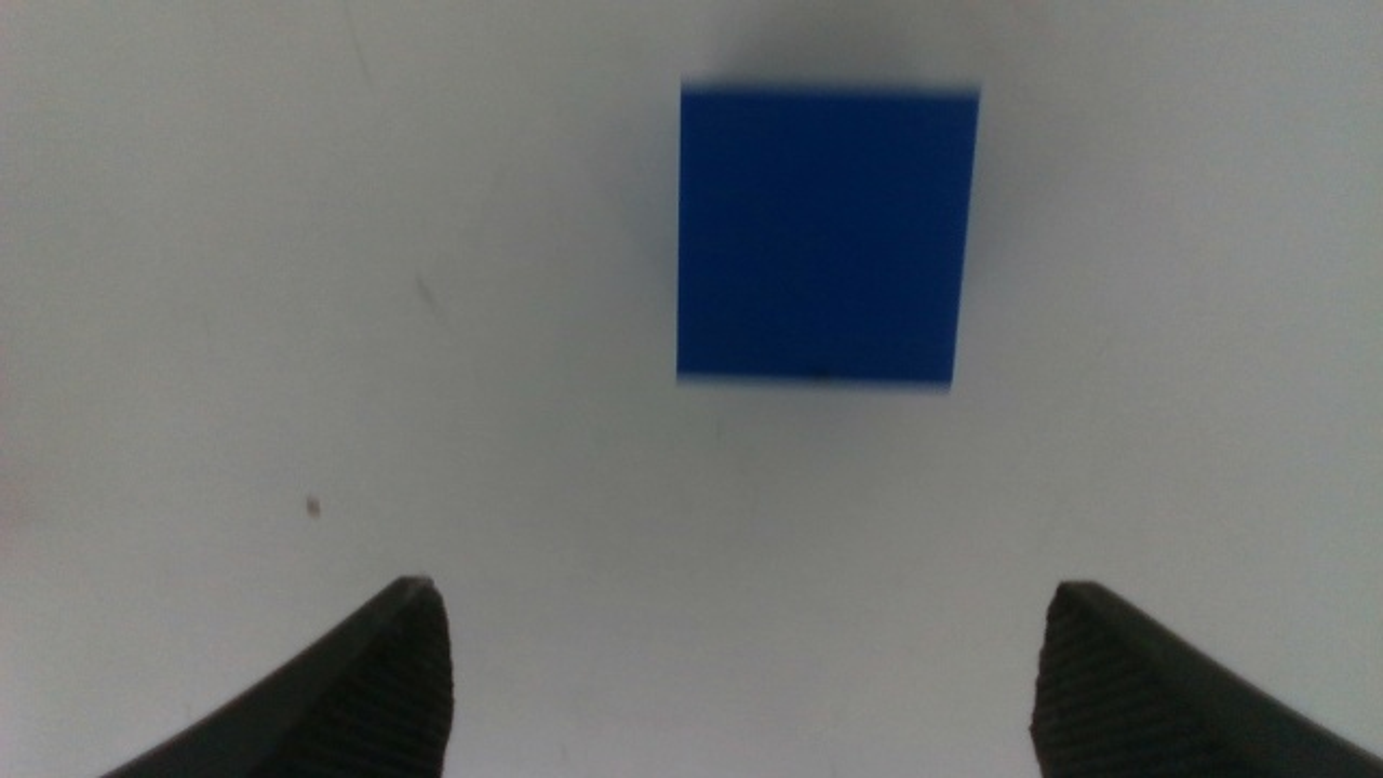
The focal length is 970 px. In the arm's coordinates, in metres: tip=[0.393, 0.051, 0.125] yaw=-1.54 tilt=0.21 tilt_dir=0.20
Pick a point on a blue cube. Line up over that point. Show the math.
Blue cube: at (824, 169)
Going straight down, the gripper lands at: (734, 461)
Gap right in the picture ≈ 0.014 m
Gap up in the picture ≈ 0.064 m
Picture right, in the arm's axes = (cos(yaw), sin(yaw)) = (cos(-1.54), sin(-1.54)) = (0.031, -1.000)
Picture up, in the arm's axes = (-sin(yaw), cos(yaw)) = (1.000, 0.031)
Move = gap right × picture right + gap up × picture up = 0.014 × (0.031, -1.000) + 0.064 × (1.000, 0.031) = (0.064, -0.012) m
New position = tip + move = (0.393, 0.051) + (0.064, -0.012) = (0.457, 0.039) m
Distance to move = √(0.064² + (-0.012)²) = 0.065 m
Lined up to begin with (within 0.02 m)? 0.065 ≥ 0.02, so no
